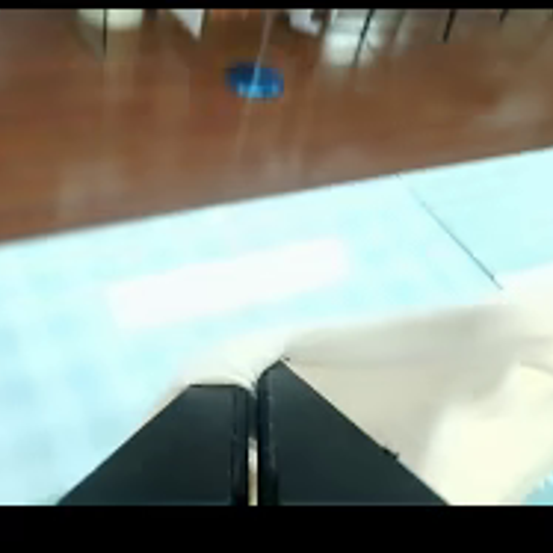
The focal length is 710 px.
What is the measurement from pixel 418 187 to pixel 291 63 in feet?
5.42

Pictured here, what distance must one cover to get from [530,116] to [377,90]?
2.153ft

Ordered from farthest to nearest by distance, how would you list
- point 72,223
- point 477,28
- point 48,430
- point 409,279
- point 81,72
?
point 477,28
point 81,72
point 72,223
point 409,279
point 48,430

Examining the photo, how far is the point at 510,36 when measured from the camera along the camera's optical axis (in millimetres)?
3368

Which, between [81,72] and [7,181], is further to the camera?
[81,72]

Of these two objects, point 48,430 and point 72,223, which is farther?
point 72,223

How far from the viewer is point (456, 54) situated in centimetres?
310.6

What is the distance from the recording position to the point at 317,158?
2324 mm

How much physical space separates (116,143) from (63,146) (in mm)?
158

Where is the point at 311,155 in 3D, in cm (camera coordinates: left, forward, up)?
(-11.6, 233.2, 39.8)

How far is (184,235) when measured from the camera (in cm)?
99.5

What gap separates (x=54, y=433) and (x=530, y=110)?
2.65 meters

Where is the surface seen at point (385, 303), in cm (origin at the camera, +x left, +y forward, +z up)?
(-15.2, 99.6, -3.7)

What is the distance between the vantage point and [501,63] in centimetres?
314.9

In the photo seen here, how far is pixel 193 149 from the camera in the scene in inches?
86.45

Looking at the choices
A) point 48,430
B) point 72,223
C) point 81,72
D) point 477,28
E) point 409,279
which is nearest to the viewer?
point 48,430

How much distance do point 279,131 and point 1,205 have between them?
0.96 m

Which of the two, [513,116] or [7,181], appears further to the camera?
[513,116]

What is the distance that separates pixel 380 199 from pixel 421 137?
1506 millimetres

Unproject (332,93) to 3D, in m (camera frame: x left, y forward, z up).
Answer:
(-0.208, 2.631, 0.681)

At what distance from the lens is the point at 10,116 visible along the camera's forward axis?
6.852 feet

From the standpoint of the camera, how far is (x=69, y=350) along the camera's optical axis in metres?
0.82

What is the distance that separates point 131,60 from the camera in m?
2.45
